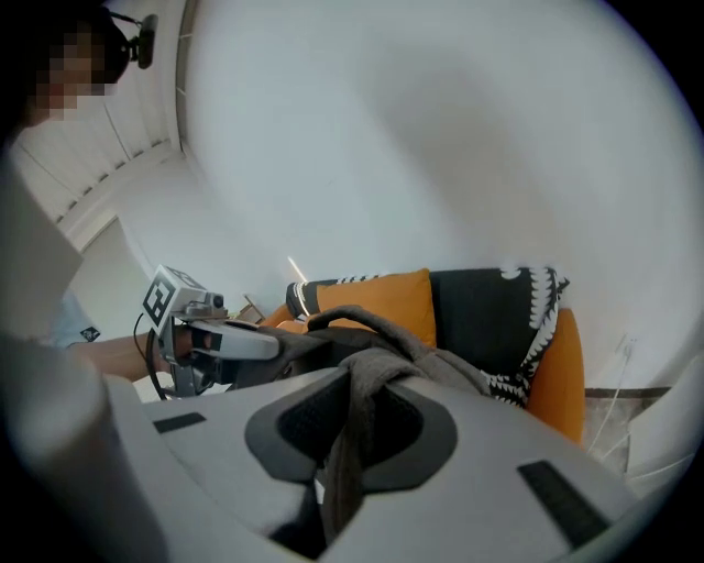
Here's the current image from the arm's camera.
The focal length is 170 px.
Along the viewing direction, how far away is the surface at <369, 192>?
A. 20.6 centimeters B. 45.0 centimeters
B
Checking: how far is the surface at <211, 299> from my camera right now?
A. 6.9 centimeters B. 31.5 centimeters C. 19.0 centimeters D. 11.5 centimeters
C
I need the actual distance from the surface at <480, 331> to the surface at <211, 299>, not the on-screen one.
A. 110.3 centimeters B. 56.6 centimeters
B
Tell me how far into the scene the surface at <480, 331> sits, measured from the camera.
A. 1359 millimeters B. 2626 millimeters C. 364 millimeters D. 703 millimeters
C
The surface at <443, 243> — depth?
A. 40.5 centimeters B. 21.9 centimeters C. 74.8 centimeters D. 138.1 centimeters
A
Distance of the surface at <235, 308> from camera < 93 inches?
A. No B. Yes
B
